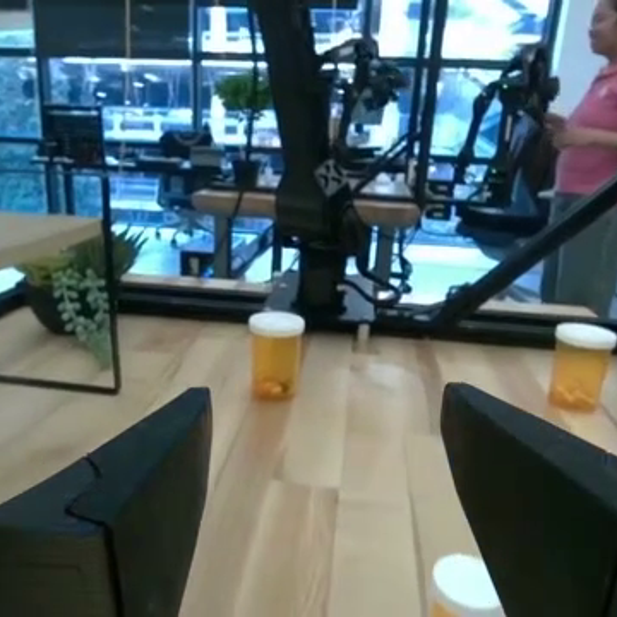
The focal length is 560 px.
Still short of the white cap located at (467, 585) after the jaws advance 30 mm straight ahead? Format: JSON
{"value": true}
Which way should the end effector shift to line up with the white cap located at (467, 585), left or right? Format: JSON
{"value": "right"}
In this wrist-cam shot, should you move up or down to point straight at the white cap located at (467, 585)? Format: JSON
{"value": "down"}
